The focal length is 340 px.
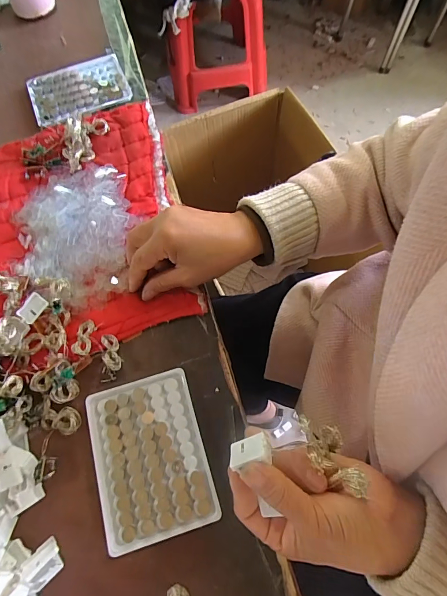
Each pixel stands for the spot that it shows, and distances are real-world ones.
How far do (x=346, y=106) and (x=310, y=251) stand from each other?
1.278 meters

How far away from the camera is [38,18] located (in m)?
0.536

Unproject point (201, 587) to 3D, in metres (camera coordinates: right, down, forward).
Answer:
(-0.017, 0.233, 0.272)

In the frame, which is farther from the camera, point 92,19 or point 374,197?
point 92,19

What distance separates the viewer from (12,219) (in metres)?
0.391

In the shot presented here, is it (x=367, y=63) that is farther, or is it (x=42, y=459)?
(x=367, y=63)

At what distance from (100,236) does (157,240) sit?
0.362 feet

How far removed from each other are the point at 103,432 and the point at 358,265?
348 millimetres

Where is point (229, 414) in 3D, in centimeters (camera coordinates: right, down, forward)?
(0.6, 10.9, 31.5)

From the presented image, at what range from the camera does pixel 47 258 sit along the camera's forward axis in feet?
1.210

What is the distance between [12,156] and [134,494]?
41.6cm

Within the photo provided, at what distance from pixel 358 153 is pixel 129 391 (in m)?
0.328

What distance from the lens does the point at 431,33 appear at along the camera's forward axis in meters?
1.470

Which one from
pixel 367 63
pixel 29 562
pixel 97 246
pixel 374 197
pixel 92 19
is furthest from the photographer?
pixel 367 63

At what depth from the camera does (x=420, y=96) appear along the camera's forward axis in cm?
143.4

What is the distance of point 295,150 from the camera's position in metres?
0.872

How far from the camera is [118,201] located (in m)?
0.387

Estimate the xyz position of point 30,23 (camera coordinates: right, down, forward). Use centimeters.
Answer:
(-30.5, -43.2, 53.2)

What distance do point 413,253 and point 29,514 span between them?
368 mm

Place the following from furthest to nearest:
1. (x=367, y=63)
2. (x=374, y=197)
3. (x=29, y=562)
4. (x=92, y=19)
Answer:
1. (x=367, y=63)
2. (x=92, y=19)
3. (x=374, y=197)
4. (x=29, y=562)

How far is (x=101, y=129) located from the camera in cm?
43.1

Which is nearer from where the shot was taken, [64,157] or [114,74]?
[64,157]

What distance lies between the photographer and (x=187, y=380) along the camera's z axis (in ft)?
1.065
